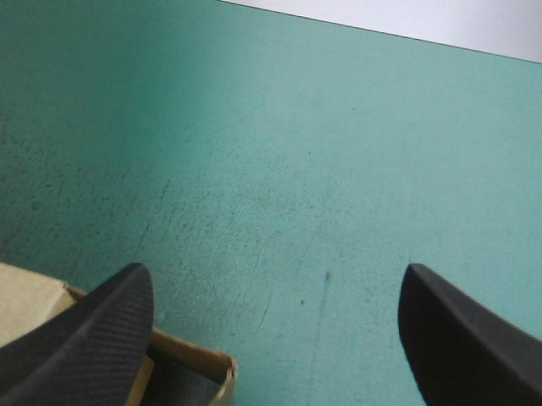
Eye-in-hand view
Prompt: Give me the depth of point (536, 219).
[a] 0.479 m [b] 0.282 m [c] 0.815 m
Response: a

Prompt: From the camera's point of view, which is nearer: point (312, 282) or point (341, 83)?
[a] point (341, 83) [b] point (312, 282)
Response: b

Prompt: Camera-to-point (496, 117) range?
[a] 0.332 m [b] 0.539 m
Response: b

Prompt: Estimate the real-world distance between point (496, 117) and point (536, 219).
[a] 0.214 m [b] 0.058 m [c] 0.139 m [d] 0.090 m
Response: c

